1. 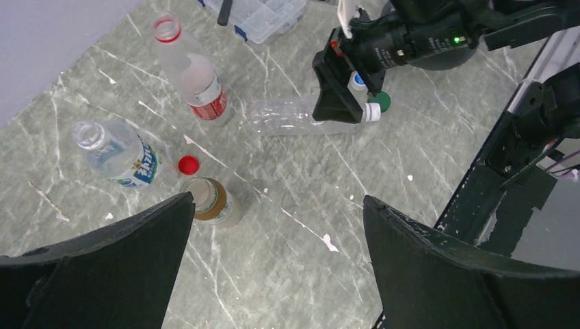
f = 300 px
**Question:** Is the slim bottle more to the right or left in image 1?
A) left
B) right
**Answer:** A

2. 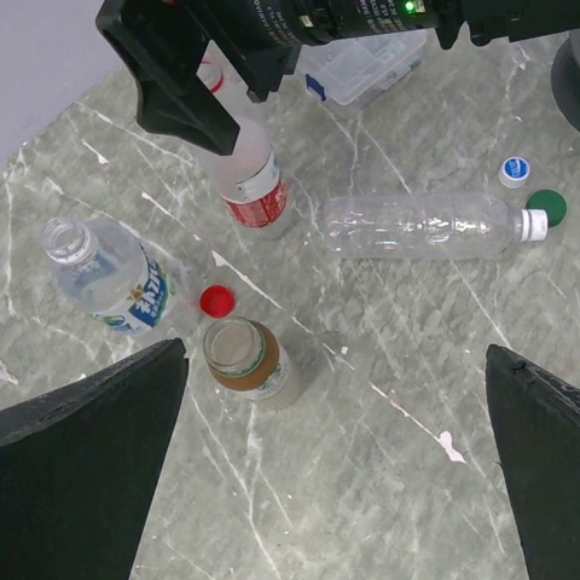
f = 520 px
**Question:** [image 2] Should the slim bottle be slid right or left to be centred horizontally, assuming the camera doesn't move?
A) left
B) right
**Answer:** A

